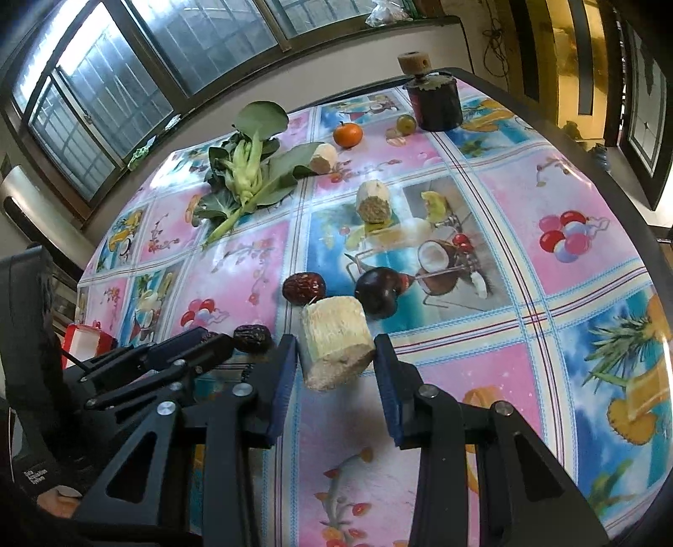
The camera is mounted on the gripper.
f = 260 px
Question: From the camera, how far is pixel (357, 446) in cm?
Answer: Pixel (357, 446) has a depth from the camera of 10.3 centimetres.

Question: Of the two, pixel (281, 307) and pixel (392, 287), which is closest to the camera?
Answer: Pixel (281, 307) and pixel (392, 287) differ in depth, and the closer of them is pixel (392, 287).

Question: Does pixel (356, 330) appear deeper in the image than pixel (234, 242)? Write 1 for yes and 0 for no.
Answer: 0

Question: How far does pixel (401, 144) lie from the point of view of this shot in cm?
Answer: Pixel (401, 144) lies at roughly 22.4 centimetres from the camera.

